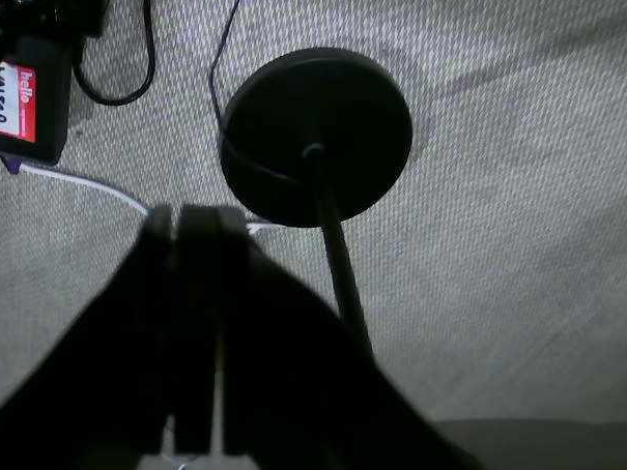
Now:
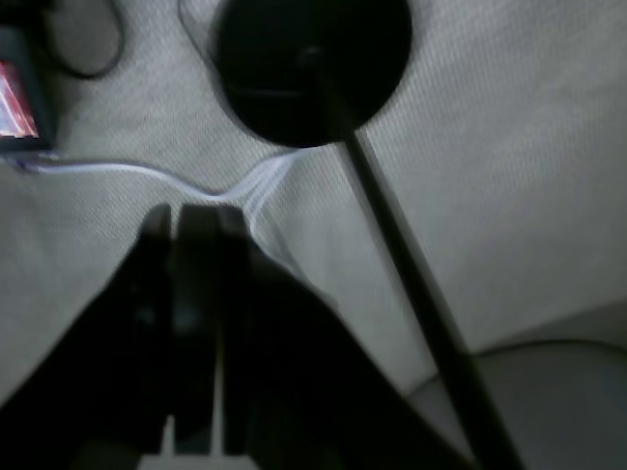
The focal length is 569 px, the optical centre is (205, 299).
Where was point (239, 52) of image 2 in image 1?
[251, 128]
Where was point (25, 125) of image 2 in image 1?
[27, 129]
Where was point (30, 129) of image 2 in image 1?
[31, 134]
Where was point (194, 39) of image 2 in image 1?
[216, 100]
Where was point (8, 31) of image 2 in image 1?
[48, 45]
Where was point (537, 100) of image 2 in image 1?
[484, 242]
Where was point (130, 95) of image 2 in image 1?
[138, 129]
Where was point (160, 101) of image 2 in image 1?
[164, 143]
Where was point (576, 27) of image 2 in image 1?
[532, 194]
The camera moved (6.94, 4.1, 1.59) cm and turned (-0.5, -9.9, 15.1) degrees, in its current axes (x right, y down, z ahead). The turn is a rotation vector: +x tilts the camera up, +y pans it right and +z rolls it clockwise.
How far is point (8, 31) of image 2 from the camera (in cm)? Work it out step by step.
Match in image 1: (48, 45)
Lens distortion: small
Without the rotation = (48, 45) rotated by (0.5, 9.9, -15.1) degrees = (90, 85)
Parallax in x = 90 - 8 = 82 px
Pixels from centre = 90 - 205 = -115 px
Depth = (focal length * move right - pixels from centre * move ahead) / parallax = (569 * 6.94 - (-115) * 1.59) / 82 = (3948.86 - (-182.85)) / 82 = 4131.71 / 82 = 50.4 cm
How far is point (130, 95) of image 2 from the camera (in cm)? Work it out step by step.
Match in image 1: (138, 129)
Lens distortion: small
Without the rotation = (138, 129) rotated by (0.5, 9.9, -15.1) degrees = (193, 136)
Parallax in x = 193 - 130 = 63 px
Pixels from centre = 193 - 205 = -12 px
Depth = (focal length * move right - pixels from centre * move ahead) / parallax = (569 * 6.94 - (-12) * 1.59) / 63 = (3948.86 - (-19.08)) / 63 = 3967.94 / 63 = 63.0 cm
